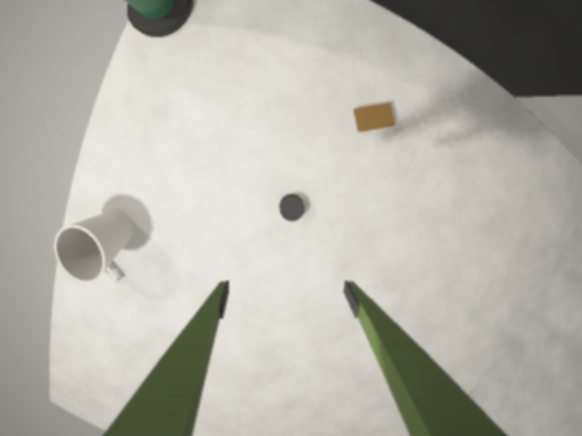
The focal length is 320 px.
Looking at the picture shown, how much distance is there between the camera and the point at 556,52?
0.450 meters

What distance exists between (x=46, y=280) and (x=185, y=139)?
129.7 centimetres

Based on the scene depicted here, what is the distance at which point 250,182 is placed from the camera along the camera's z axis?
1.360ft

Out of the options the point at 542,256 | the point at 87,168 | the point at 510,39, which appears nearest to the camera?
the point at 87,168

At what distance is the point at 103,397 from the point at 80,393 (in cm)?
6.3

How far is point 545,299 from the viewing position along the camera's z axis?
0.496 meters

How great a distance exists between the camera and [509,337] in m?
0.537

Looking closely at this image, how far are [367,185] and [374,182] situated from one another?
11mm

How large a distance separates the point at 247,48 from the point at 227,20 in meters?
0.048

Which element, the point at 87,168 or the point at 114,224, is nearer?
the point at 114,224

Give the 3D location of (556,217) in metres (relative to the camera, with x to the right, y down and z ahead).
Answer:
(0.508, 0.009, 0.467)

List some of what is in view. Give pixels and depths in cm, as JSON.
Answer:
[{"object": "cup", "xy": [84, 250], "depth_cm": 36.3}, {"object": "block", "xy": [374, 117], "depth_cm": 38.3}, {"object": "cap", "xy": [291, 207], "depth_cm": 40.6}]

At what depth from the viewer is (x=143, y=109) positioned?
37.6 cm

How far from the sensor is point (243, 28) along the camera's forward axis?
356 millimetres

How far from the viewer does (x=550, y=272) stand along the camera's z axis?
0.501 m

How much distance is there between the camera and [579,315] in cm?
40.1

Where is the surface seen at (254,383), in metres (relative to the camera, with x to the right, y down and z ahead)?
(-0.059, 0.294, 0.516)

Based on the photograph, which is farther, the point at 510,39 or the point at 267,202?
the point at 510,39
